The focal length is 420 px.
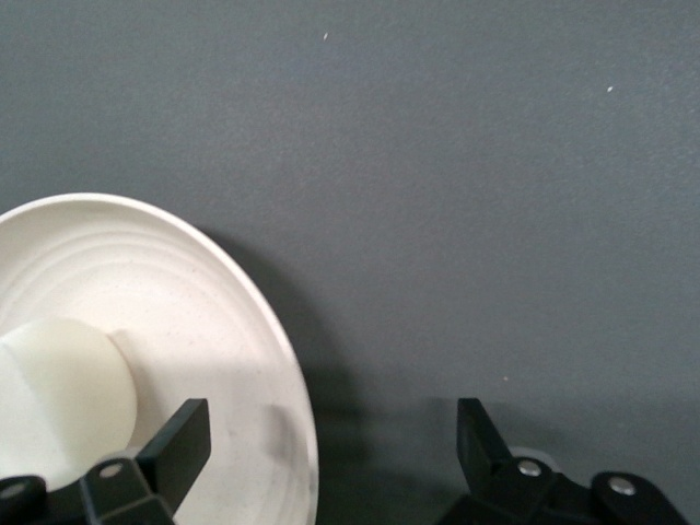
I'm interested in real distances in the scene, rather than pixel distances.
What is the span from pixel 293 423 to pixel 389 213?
0.282ft

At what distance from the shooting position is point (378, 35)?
0.541ft

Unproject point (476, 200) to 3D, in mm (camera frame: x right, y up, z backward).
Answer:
(46, 24, -157)

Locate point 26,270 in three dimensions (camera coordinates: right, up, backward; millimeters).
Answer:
(-142, -3, -183)

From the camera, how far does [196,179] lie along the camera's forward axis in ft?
0.595

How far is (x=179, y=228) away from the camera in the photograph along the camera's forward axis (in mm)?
154

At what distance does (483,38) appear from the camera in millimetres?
157

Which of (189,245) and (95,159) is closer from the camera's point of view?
(189,245)

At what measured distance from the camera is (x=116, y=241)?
17.5cm

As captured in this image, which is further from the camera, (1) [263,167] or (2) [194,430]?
(1) [263,167]

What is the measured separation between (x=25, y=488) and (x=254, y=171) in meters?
0.125

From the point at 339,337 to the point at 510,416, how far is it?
0.228 ft

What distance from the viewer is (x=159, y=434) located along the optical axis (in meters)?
0.127

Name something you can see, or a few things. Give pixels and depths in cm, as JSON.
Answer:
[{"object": "plate", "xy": [219, 296], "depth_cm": 16.7}, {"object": "bun", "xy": [65, 382], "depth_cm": 14.9}]

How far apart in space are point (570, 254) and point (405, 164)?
0.068 meters

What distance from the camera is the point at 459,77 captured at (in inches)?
6.23

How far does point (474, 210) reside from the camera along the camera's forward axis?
6.19 inches
